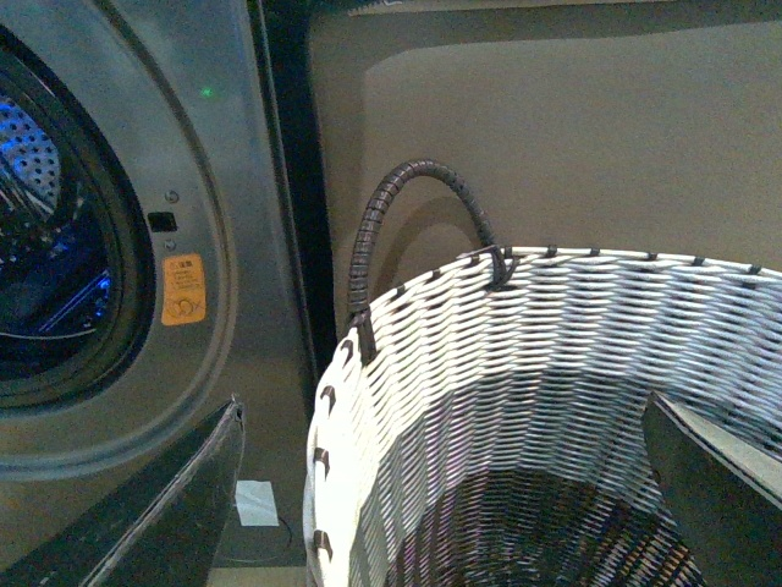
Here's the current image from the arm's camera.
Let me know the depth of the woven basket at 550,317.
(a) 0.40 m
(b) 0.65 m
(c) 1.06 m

a

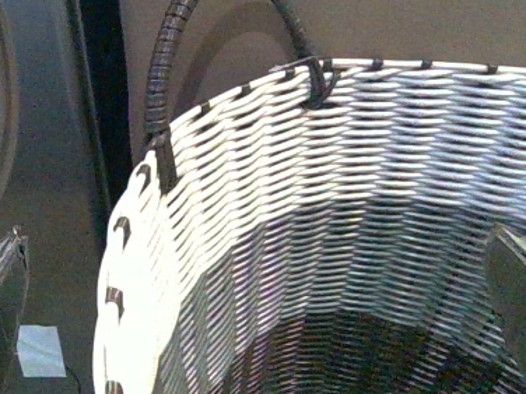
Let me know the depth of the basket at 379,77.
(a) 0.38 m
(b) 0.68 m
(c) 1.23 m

a

